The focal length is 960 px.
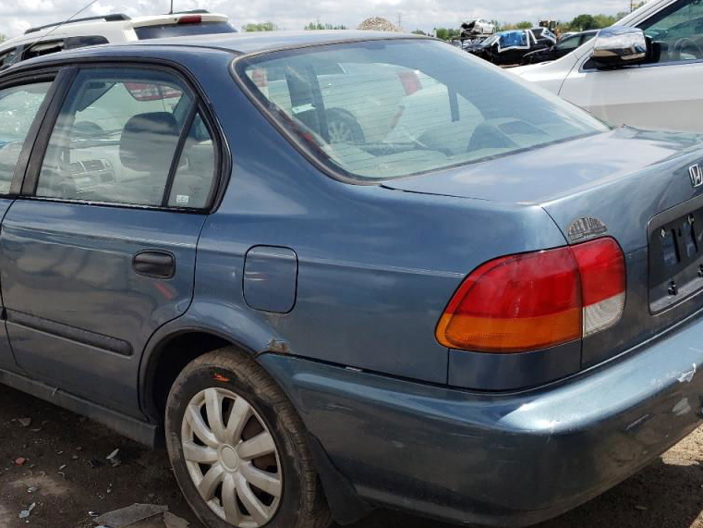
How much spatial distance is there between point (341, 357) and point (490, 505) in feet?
1.81

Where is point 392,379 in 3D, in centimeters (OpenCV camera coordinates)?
(11, 31, 255)

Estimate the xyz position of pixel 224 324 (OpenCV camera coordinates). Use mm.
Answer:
(-387, 182, 2882)

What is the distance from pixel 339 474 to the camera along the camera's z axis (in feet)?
9.09

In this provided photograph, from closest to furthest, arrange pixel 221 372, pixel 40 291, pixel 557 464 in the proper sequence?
pixel 557 464 < pixel 221 372 < pixel 40 291

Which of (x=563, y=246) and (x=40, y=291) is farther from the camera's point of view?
(x=40, y=291)

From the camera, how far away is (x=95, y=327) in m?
3.36

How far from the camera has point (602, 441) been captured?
2505 mm

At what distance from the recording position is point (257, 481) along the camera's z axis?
300 cm

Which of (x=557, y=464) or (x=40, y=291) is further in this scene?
(x=40, y=291)

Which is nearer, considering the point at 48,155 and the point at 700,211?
the point at 700,211

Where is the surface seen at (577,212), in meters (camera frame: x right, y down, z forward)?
(0.58, -0.13, 2.53)

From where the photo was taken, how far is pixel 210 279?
2927mm

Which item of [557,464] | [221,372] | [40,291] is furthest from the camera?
[40,291]

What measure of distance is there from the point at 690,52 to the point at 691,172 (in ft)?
10.00

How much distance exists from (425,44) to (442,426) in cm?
186

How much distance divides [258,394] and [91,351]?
2.83 feet

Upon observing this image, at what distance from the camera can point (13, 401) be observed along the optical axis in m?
4.64

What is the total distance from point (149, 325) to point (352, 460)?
0.89m

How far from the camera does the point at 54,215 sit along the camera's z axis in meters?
3.50

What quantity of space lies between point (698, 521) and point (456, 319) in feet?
4.83

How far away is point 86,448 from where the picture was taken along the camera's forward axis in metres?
4.09

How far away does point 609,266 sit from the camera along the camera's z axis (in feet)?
8.42
